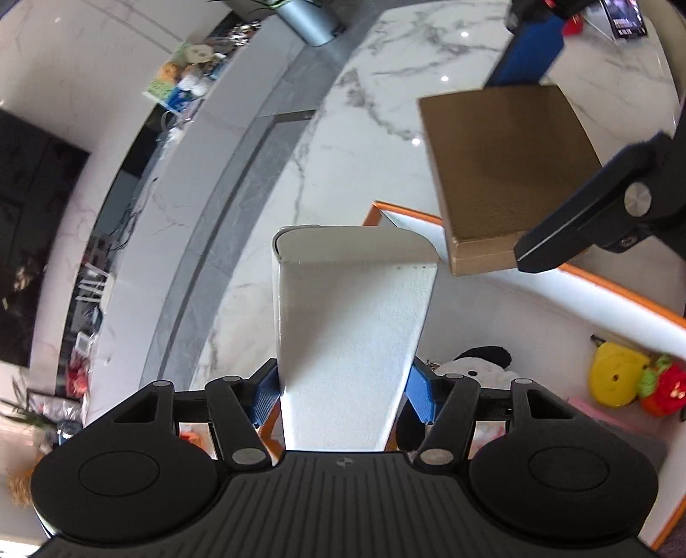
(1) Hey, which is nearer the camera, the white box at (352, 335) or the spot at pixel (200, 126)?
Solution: The white box at (352, 335)
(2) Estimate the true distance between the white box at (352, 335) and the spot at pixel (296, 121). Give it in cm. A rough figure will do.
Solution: 140 cm
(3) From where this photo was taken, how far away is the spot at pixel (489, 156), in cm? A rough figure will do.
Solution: 6 cm
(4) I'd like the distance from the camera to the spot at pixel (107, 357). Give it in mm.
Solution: 1295 mm
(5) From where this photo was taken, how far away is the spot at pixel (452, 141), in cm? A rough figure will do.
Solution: 7 cm
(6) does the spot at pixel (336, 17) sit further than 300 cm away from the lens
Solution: No
